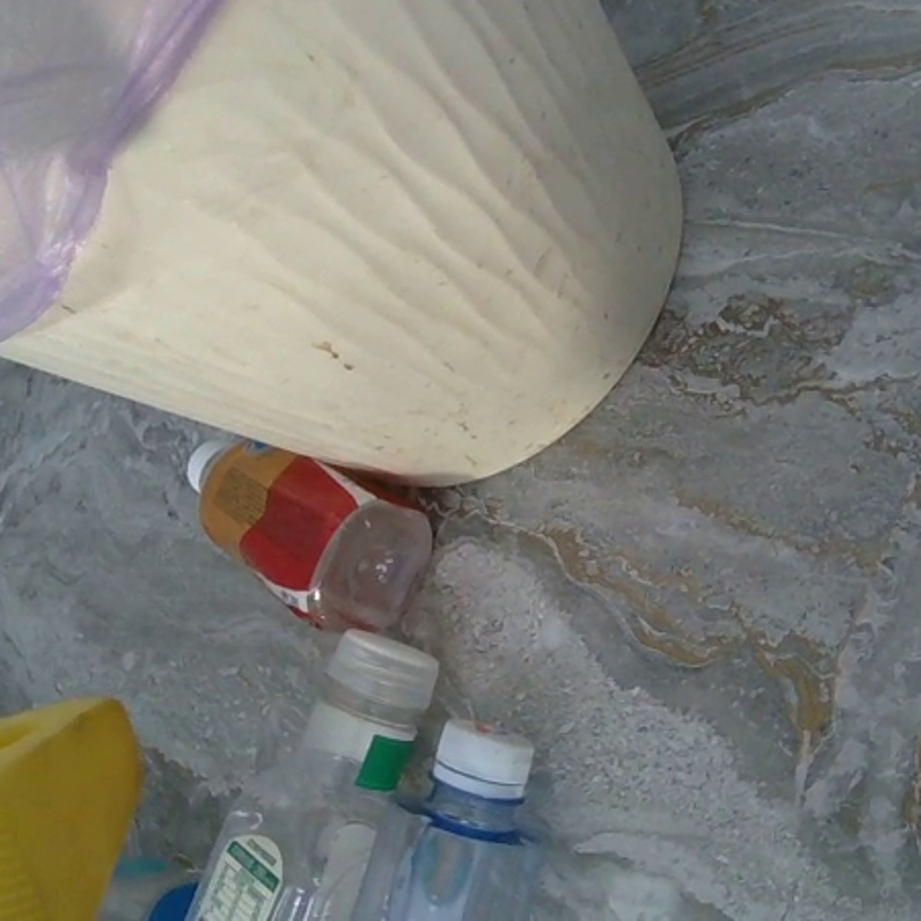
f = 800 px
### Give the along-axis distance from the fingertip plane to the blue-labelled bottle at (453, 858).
Roughly 9.6 cm.

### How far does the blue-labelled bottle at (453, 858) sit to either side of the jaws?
Left: 2.2 cm.

